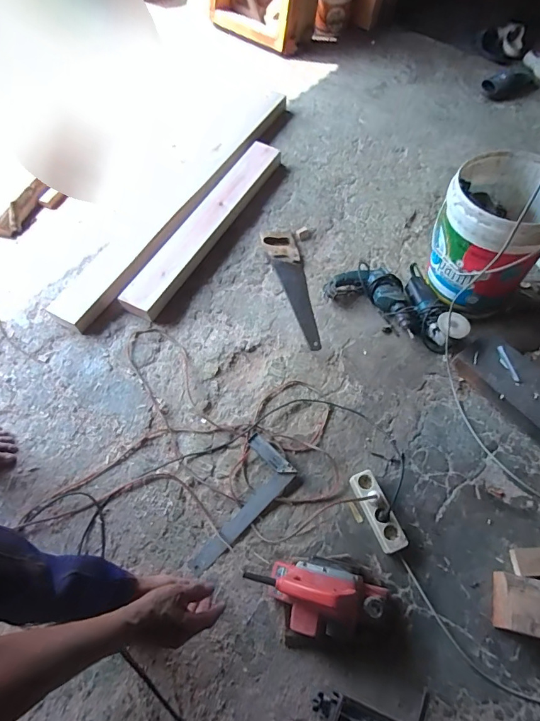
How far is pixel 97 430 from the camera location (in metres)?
1.15

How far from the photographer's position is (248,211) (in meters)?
1.53

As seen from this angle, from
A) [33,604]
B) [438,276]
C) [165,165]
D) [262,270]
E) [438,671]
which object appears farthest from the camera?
[165,165]

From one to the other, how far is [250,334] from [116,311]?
442 mm

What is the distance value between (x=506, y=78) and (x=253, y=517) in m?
2.17

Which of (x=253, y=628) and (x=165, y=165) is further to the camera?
(x=165, y=165)

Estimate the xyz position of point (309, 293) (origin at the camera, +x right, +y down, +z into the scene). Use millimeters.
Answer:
(133, -214, 1349)

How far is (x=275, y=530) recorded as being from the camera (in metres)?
0.98

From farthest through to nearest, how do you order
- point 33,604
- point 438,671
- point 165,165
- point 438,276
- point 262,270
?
point 165,165 → point 262,270 → point 438,276 → point 438,671 → point 33,604

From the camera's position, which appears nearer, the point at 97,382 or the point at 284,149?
the point at 97,382

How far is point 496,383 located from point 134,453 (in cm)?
102.1

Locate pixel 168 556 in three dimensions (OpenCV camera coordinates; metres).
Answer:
(-0.249, 0.487, 0.958)

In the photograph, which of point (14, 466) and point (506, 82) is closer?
point (14, 466)

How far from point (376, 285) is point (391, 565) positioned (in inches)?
32.04

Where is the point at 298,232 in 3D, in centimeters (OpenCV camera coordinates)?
(10.3, -45.7, 150.6)

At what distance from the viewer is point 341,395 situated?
1.16m

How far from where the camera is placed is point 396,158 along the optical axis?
1694mm

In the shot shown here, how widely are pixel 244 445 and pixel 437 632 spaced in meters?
0.63

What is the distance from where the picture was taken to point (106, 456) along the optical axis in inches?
43.32

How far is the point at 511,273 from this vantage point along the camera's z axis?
1101 mm

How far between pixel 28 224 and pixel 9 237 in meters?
0.09

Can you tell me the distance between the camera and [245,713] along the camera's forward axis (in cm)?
78.6

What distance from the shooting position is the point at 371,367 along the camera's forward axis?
3.940ft
